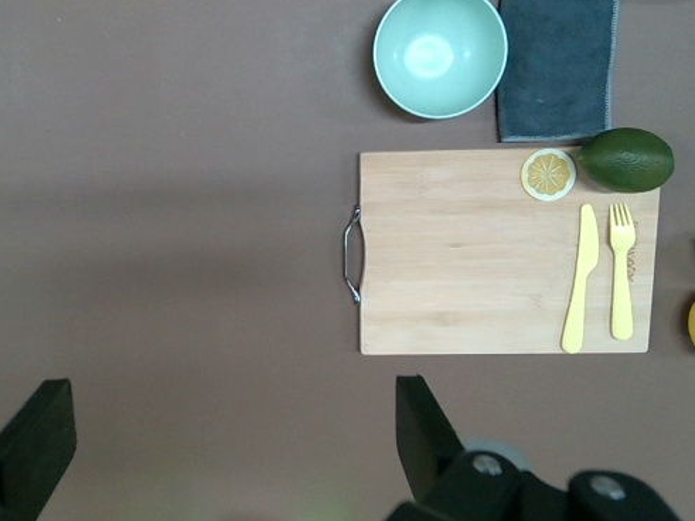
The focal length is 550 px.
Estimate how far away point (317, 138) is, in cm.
61.4
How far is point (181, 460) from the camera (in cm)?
67.9
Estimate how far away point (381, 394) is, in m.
0.653
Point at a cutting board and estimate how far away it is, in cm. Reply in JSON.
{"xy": [469, 258], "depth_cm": 61.9}
